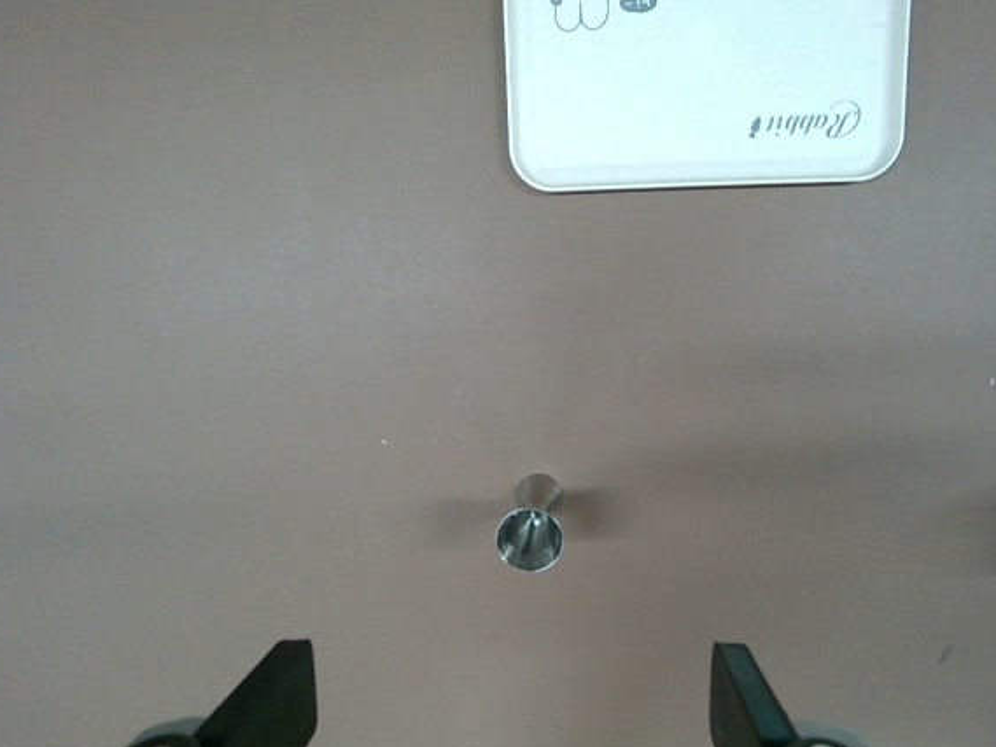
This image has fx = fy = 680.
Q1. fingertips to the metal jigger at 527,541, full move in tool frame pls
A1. 1.0 cm to the left / 4.6 cm down / 31.5 cm forward.

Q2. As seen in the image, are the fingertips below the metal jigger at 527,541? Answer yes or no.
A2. Yes.

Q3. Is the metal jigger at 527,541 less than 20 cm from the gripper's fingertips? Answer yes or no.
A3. No.

